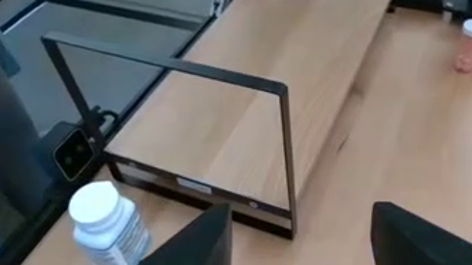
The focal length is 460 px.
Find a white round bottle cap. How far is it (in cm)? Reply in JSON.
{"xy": [92, 203], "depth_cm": 36.1}
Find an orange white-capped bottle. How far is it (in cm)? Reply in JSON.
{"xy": [471, 48], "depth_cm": 53.8}
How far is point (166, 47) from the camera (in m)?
2.112
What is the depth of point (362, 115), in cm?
52.6
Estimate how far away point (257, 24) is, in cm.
58.7
